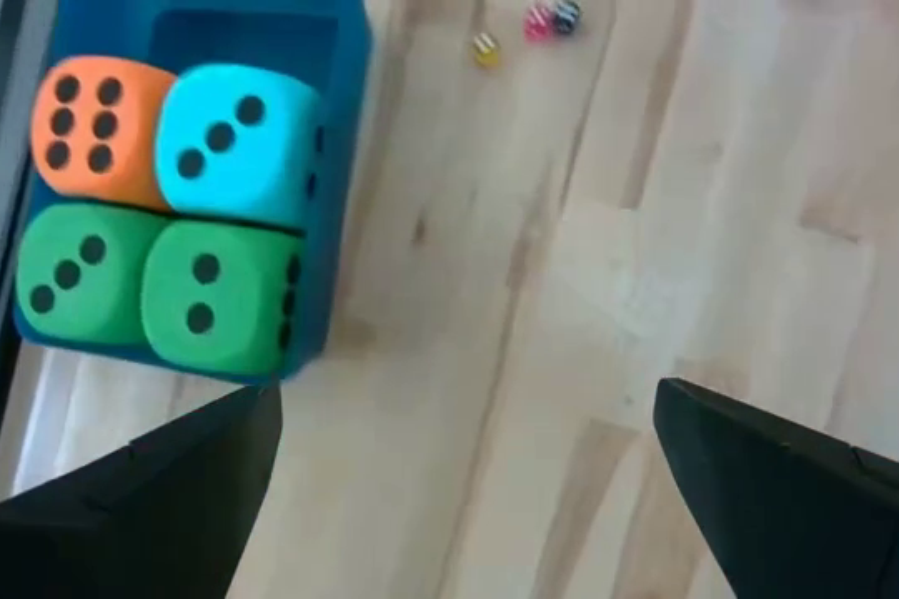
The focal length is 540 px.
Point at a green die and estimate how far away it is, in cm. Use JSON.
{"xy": [87, 240], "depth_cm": 30.3}
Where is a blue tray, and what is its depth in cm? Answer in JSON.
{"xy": [302, 39], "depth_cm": 36.6}
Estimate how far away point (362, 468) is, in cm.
35.6
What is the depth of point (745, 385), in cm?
31.4
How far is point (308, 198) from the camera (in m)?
0.306
